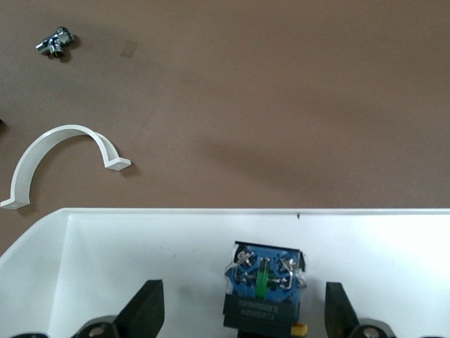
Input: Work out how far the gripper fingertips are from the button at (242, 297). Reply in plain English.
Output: The button at (242, 297) lies roughly 11 millimetres from the fingertips.
